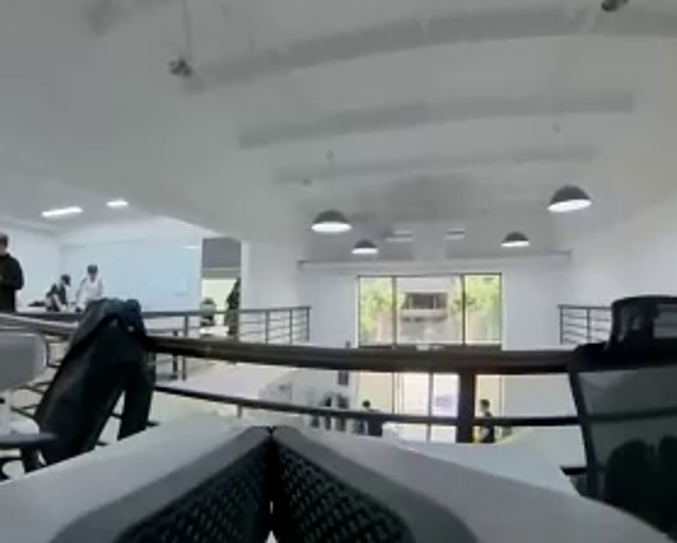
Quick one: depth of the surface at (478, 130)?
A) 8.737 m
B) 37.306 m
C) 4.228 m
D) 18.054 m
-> C)
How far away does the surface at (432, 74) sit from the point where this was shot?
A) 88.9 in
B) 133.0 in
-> B)
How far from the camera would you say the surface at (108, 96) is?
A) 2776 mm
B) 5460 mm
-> A)
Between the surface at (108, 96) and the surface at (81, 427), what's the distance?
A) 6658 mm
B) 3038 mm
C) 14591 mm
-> B)
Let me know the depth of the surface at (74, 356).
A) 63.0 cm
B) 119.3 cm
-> B)
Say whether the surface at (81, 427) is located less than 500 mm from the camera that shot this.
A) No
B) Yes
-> A)
